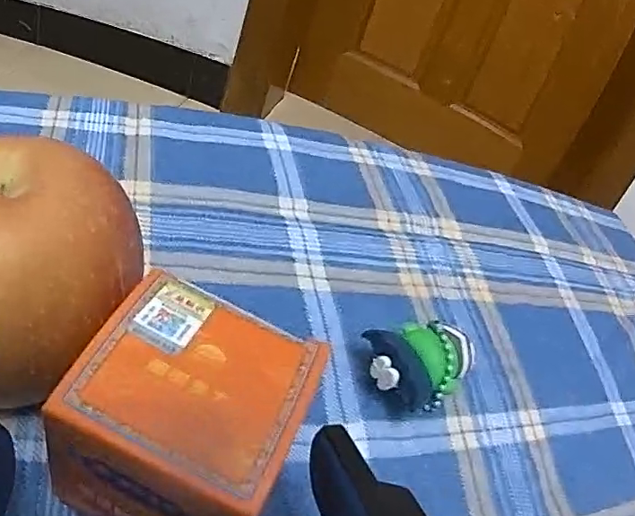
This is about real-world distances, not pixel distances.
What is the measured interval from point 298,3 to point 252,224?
3.840ft

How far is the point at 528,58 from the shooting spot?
1279mm

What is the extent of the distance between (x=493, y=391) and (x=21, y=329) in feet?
0.555

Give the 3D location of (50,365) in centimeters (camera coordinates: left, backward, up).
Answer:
(5.6, -10.6, -2.3)

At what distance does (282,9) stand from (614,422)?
1.150 metres

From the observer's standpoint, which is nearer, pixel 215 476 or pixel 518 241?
pixel 215 476

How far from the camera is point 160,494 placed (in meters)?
0.090

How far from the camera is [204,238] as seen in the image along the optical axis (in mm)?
200

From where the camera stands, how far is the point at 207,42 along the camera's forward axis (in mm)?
1252

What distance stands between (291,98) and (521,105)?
0.635 meters

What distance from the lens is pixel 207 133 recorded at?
0.248 m

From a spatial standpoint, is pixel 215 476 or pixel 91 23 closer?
pixel 215 476

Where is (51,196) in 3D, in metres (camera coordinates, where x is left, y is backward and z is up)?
(0.056, -0.108, 0.014)

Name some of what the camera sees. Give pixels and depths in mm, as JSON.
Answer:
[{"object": "orange cardboard box", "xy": [189, 418], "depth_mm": 94}, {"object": "large apple", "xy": [0, 270], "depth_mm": 95}, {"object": "blue checked tablecloth", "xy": [488, 280], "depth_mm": 250}]

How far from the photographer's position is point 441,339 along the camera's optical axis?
182 mm

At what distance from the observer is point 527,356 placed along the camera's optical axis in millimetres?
224

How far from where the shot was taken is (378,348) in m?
0.175

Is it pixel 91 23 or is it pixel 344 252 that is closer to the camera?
pixel 344 252
